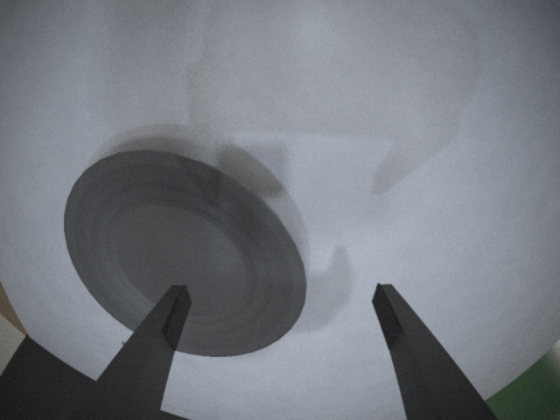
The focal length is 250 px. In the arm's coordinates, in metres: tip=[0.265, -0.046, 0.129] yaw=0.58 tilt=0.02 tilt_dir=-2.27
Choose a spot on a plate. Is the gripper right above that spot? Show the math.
Plate: at (190, 241)
Where the gripper would land: (282, 241)
Gap right in the image: about -0.068 m
Gap up in the image: about -0.012 m
Image right, in the arm's axes = (cos(yaw), sin(yaw)) = (cos(0.58), sin(0.58)) = (0.836, 0.548)
Image up, in the arm's axes = (-sin(yaw), cos(yaw)) = (-0.548, 0.836)
Move = gap right * image right + gap up * image up = -0.068 * (0.836, 0.548) + (-0.012) * (-0.548, 0.836) = (-0.050, -0.047) m
New position = tip + move = (0.265, -0.046) + (-0.050, -0.047) = (0.215, -0.093) m
Distance to move = sqrt((-0.050)^2 + (-0.047)^2) = 0.069 m
Lined up (within 0.02 m)? 0.069 >= 0.02, so no
